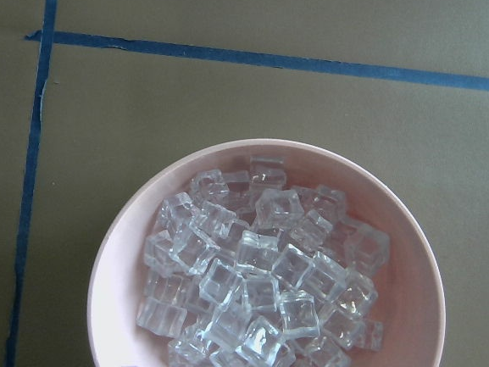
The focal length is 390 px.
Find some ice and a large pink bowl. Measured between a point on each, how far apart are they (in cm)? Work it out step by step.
Ice: at (297, 305), depth ≈ 25.7 cm
Large pink bowl: at (410, 305), depth ≈ 24.3 cm
Difference in the image plane ≈ 6.8 cm
Depth difference = 25.7 - 24.3 = 1.4 cm
Total distance = √(difference in the image plane² + depth difference²) = √(6.8² + 1.4²) = 6.9 cm
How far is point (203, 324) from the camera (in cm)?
26.5
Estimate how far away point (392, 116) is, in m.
0.313
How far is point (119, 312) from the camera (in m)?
0.258
